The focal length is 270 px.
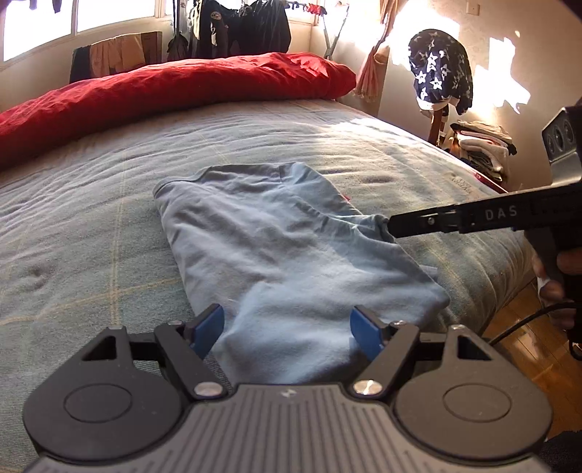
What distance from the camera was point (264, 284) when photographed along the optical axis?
192mm

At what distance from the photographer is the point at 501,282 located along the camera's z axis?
26.8cm

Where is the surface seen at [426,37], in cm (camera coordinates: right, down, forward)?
(60.9, -91.3, 80.8)

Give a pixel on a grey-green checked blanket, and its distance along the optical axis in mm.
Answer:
(91, 225), 259 mm

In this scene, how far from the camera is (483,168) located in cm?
89.2

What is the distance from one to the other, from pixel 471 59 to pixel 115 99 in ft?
5.864

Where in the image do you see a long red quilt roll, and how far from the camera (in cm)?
(175, 90), 62.3 cm

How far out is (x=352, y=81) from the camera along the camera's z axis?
93.4 centimetres

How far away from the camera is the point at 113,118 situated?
22.16 inches

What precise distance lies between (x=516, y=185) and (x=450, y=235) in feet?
4.539

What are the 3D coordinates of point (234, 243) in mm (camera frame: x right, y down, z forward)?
(-46, -2, 229)

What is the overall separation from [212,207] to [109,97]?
61.3 cm

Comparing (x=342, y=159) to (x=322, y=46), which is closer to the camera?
(x=342, y=159)

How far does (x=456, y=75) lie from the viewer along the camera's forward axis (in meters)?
0.809

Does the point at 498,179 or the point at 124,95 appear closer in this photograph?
the point at 124,95

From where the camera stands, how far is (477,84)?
1094 millimetres

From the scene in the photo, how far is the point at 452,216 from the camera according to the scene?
0.152 metres

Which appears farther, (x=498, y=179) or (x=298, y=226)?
(x=498, y=179)

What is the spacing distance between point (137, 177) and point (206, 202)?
0.177m
